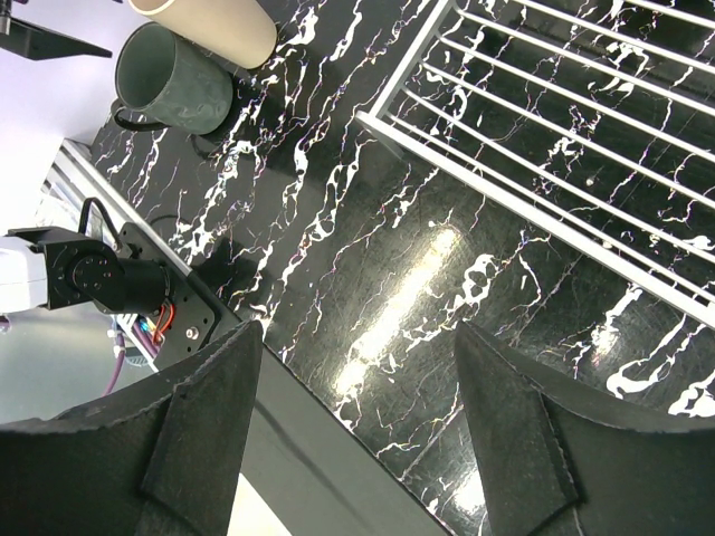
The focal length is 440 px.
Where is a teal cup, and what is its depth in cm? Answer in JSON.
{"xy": [145, 78], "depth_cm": 47.5}
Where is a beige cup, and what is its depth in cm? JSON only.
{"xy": [235, 28], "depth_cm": 42.2}
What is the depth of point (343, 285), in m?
0.42
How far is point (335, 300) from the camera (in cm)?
41.9
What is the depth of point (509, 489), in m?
0.09
